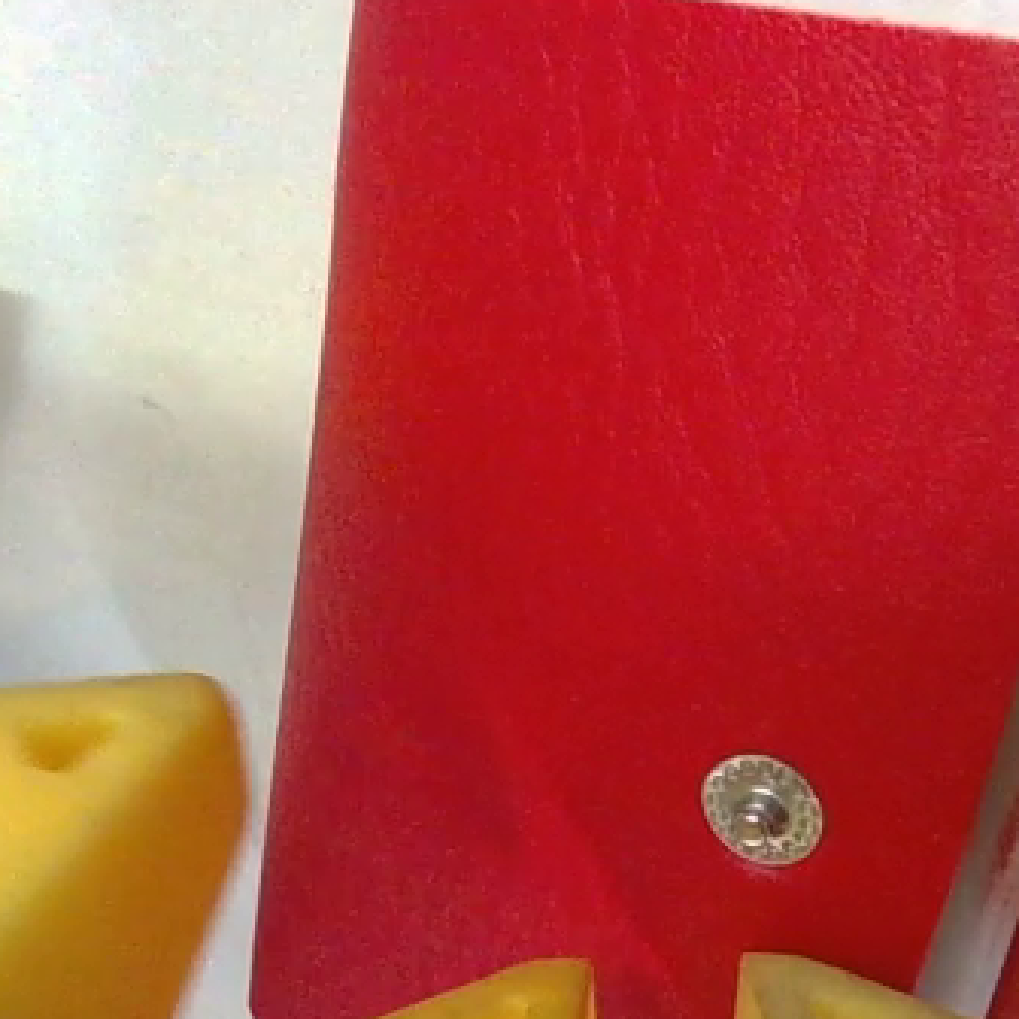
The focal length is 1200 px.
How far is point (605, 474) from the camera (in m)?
0.10
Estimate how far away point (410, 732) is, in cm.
11.6
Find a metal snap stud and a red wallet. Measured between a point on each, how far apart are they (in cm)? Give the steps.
Metal snap stud: at (768, 817), depth ≈ 9.7 cm
Red wallet: at (735, 310), depth ≈ 9.1 cm
Difference across the image ≈ 4.0 cm
Depth difference = 9.7 − 9.1 = 0.6 cm
Total distance = √(difference across the image² + depth difference²) = √(4.0² + 0.6²) = 4.0 cm
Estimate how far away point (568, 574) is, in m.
0.10
